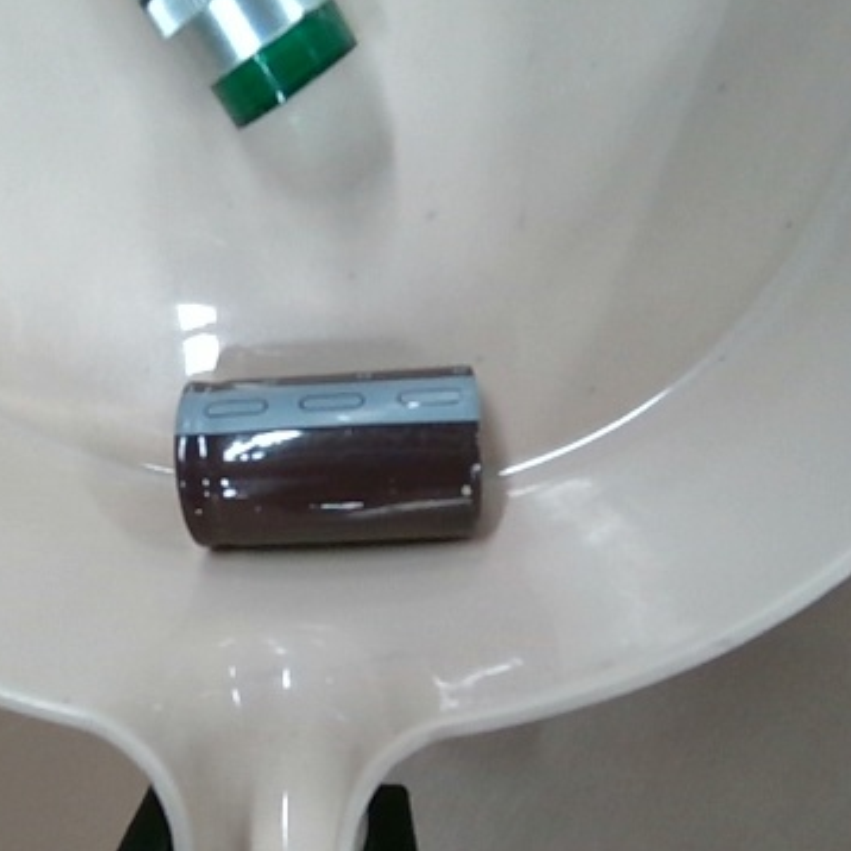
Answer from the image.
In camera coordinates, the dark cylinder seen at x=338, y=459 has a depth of 16.5 cm.
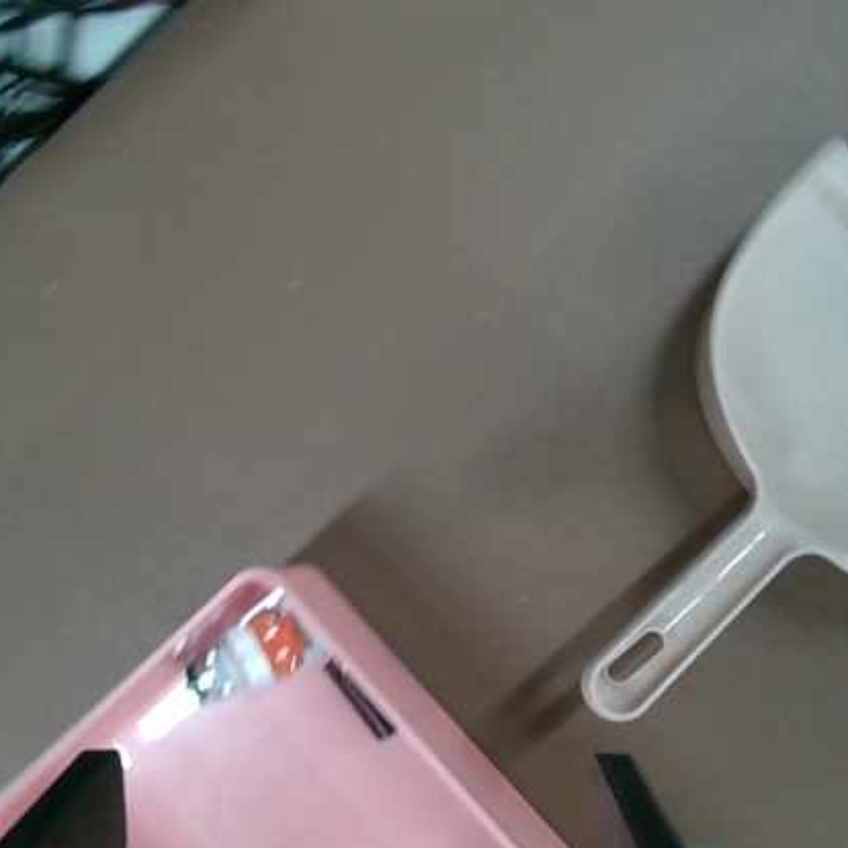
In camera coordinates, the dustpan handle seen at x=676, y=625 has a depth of 43.2 cm.
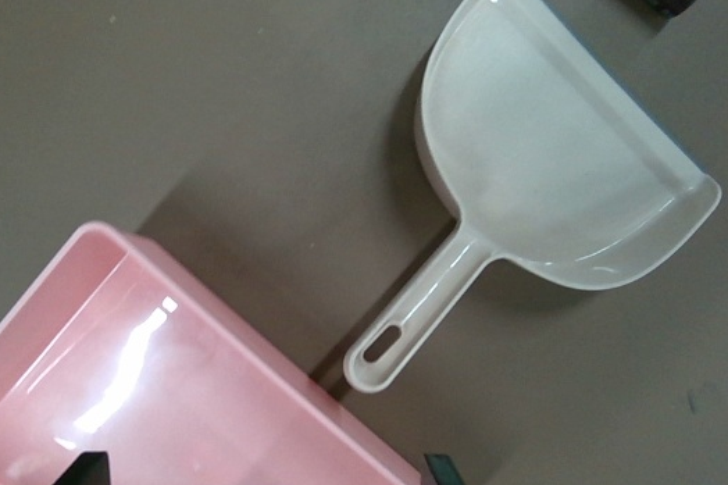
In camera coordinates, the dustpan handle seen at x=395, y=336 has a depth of 34.7 cm.
